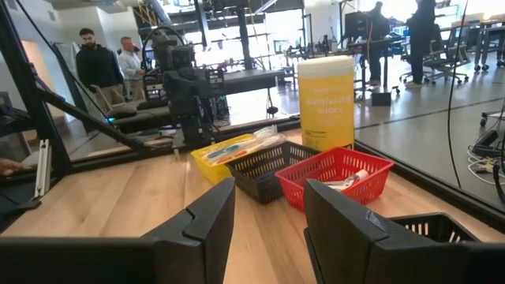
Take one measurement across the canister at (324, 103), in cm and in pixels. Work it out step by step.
True span ≈ 10.3 cm
Edges: (299, 103), (353, 103)
Span in pixels = 353 - 299 = 54 px
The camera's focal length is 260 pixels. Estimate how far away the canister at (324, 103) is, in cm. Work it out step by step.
Depth = focal length × true span / span in pixels = 260 × 10.3 / 54 = 49.6 cm
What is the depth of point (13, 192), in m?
0.615
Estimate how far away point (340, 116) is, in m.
0.483
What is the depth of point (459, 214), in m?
0.340
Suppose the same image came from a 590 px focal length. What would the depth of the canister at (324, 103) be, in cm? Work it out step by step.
Depth = focal length × true span / span in pixels = 590 × 10.3 / 54 = 112.5 cm
